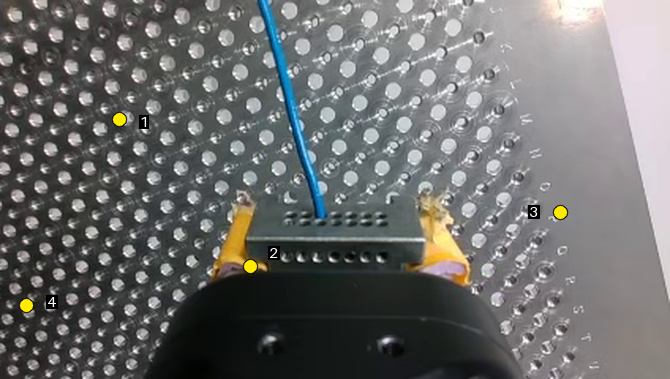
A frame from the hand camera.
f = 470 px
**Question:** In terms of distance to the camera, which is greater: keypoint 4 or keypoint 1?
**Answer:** keypoint 4

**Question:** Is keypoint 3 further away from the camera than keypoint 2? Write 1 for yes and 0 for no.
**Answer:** 1

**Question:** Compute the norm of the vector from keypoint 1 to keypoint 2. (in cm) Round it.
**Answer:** 23 cm

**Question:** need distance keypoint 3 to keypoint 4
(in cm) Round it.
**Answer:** 37 cm

